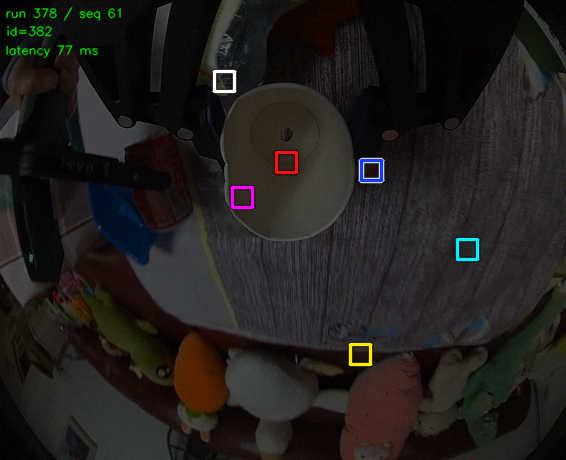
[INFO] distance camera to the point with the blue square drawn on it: 0.19 meters
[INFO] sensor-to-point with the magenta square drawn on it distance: 0.10 meters
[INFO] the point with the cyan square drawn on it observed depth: 0.21 meters
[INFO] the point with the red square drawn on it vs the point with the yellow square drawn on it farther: the point with the yellow square drawn on it
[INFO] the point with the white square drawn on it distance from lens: 0.16 meters
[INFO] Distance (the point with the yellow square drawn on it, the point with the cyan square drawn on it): 0.43 meters
